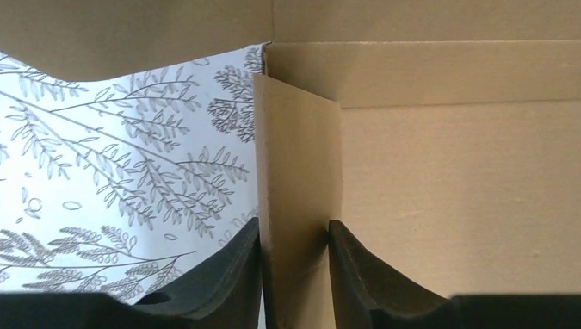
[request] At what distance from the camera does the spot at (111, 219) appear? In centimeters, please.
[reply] Close to 17.3 centimeters.
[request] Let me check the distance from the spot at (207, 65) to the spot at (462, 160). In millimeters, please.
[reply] It's about 128 millimeters.
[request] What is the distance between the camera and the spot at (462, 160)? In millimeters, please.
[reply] 170 millimeters from the camera.
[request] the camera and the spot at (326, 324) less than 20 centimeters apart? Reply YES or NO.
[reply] YES
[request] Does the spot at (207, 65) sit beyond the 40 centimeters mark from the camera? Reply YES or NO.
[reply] NO
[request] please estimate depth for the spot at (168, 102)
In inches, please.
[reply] Looks like 7.0 inches.
